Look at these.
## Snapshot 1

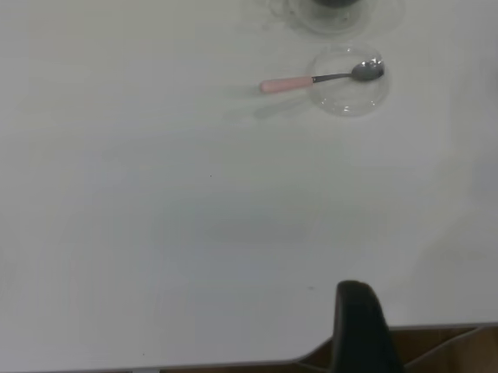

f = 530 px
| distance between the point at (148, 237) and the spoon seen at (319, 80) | 9.6 inches |
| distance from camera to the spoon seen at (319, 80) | 22.3 inches |
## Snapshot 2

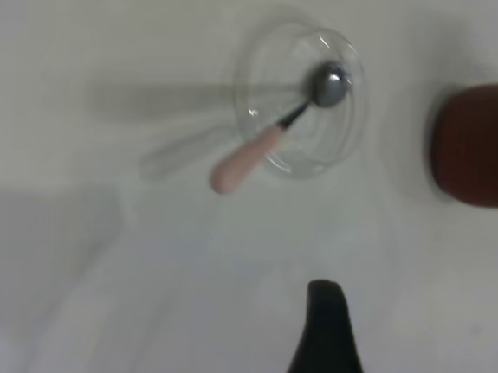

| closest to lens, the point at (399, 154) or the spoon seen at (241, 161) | the spoon seen at (241, 161) |
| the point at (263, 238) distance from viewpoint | 11.9 inches |
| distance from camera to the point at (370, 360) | 14.9 inches |
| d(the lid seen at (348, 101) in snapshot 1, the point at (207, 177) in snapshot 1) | 6.7 inches |
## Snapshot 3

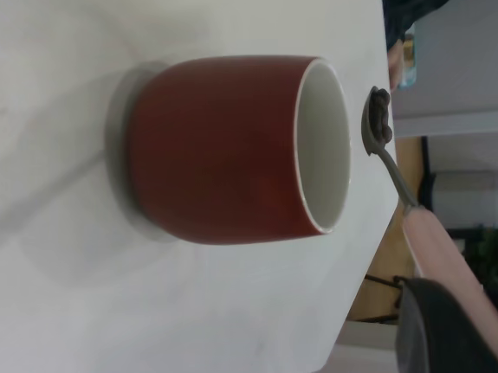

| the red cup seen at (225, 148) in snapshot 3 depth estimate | 8.7 inches |
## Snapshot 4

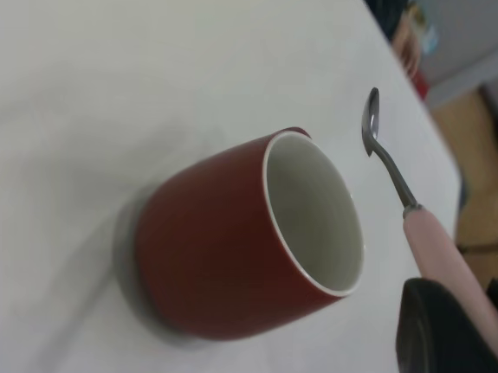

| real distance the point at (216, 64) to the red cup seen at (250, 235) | 8.0 inches |
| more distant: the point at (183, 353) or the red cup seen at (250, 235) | the point at (183, 353) |
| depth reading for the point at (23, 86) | 10.1 inches |
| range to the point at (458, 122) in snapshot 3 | 59.2 inches |
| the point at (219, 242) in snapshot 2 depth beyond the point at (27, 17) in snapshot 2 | 2.6 inches |
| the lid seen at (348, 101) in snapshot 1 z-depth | 21.9 inches |
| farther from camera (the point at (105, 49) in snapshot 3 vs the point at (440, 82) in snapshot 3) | the point at (440, 82) in snapshot 3 |
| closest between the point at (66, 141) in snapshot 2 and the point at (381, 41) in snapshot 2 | the point at (66, 141) in snapshot 2 |
